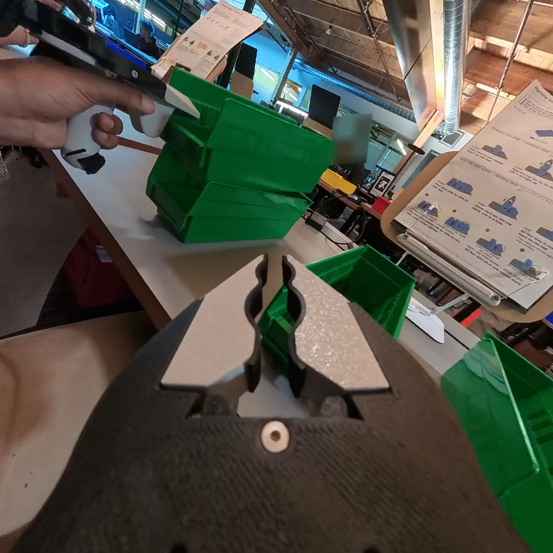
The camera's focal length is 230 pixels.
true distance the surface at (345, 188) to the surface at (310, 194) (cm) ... 31.7
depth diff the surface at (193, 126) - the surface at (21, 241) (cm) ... -22.2
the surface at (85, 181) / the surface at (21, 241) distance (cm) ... 37.4
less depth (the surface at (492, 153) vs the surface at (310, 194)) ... surface at (492, 153)
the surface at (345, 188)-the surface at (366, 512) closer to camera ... surface at (366, 512)
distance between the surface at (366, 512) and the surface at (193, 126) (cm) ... 38.5
